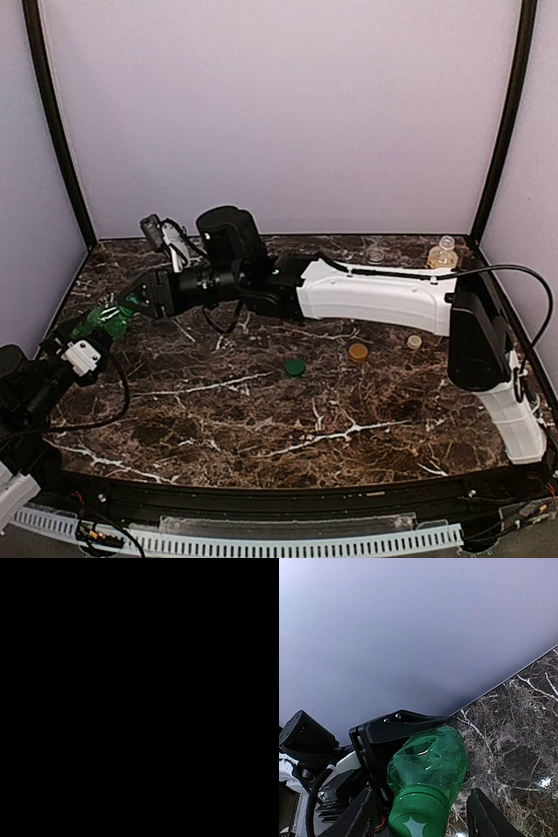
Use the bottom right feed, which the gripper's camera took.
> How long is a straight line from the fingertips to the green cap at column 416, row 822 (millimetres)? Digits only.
15
